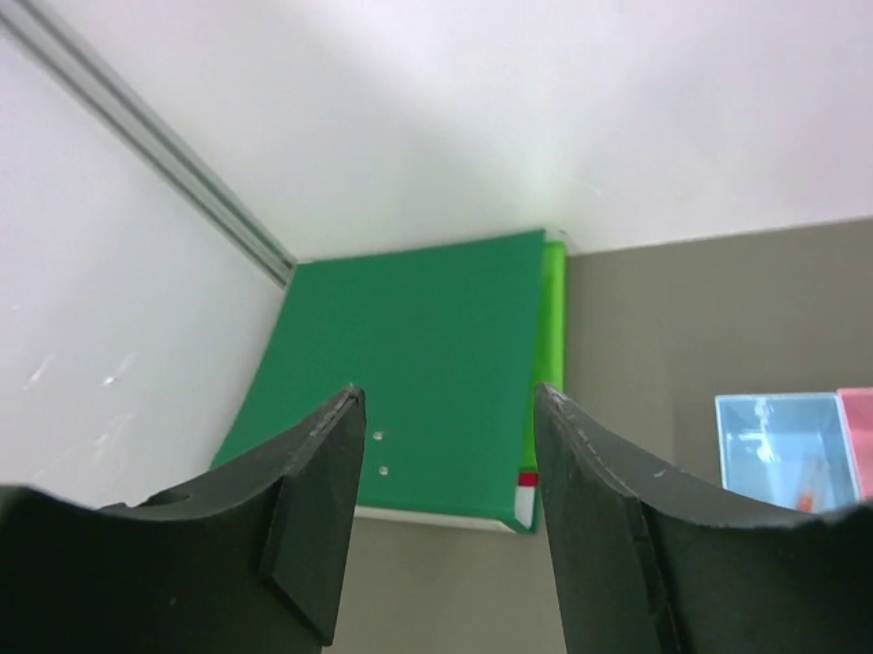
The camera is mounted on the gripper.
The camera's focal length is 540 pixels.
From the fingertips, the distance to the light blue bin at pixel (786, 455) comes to 37.4 cm.
